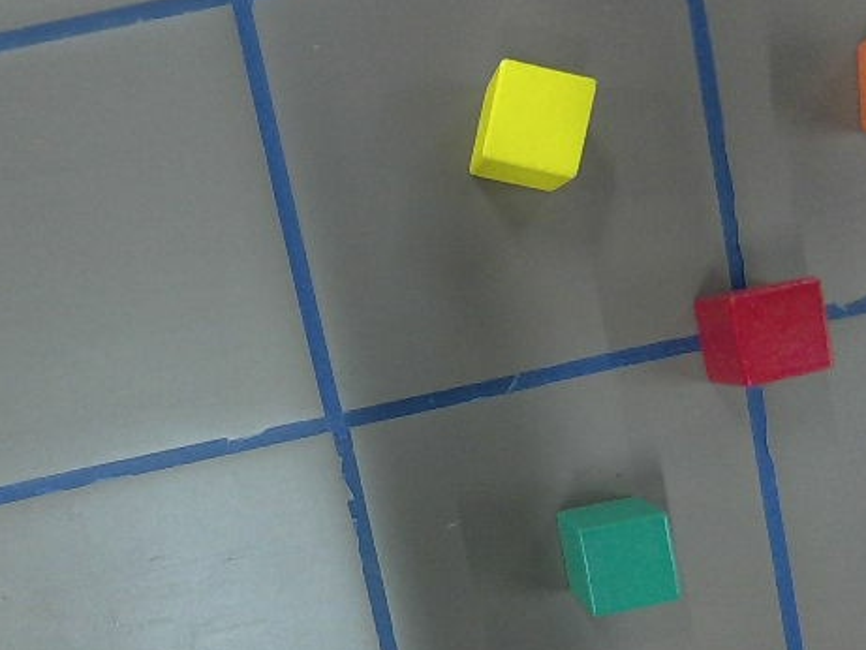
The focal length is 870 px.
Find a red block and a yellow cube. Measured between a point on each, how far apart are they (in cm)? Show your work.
Red block: at (765, 333), depth ≈ 45.5 cm
Yellow cube: at (536, 111), depth ≈ 43.0 cm
Gap across the image ≈ 16.4 cm
Depth gap = 45.5 - 43.0 = 2.5 cm
Total distance = √(gap across the image² + depth gap²) = √(16.4² + 2.5²) = 16.6 cm
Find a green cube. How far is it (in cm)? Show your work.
Location: (620, 558)
Edge pixels: (609, 503), (629, 610)
Apparent size = √((629 - 609)² + (610 - 503)²) = 109 px
Actual size ≈ 6.1 cm
Distance from the camera = focal length × actual size / apparent size = 870 × 6.1 / 109 = 48.7 cm
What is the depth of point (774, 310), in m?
0.45
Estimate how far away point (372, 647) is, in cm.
51.6
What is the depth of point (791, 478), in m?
0.52
